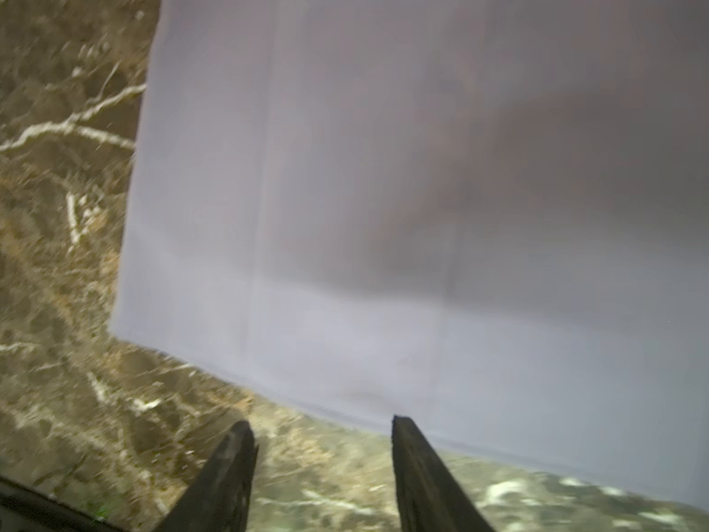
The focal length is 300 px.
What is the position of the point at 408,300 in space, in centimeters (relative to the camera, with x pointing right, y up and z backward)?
(3.1, -1.9, -18.7)

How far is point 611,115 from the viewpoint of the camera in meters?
0.165

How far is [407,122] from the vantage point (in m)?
0.180

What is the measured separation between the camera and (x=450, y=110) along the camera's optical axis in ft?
0.576

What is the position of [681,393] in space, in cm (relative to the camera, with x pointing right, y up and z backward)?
(15.8, -5.8, -16.9)

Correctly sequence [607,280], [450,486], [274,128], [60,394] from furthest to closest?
[60,394] > [274,128] > [607,280] > [450,486]

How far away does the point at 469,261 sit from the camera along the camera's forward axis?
7.07 inches

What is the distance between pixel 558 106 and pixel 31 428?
0.465m

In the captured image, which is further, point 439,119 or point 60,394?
point 60,394

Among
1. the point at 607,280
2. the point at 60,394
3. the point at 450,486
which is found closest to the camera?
the point at 450,486

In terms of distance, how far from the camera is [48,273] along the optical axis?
0.768 ft

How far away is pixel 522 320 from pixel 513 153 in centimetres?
8.4

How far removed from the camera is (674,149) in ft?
0.531

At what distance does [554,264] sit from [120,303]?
0.296 m

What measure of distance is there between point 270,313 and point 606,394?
191mm

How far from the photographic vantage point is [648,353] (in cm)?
16.9

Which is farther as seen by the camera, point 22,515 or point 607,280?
point 22,515

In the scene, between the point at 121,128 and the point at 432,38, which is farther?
the point at 121,128

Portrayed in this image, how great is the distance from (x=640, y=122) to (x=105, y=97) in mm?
337

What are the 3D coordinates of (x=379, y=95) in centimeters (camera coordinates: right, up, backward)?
(1.3, 9.4, -18.1)

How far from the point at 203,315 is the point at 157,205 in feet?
0.275

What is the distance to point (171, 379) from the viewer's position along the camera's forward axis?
22.0 centimetres

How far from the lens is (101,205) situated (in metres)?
0.220
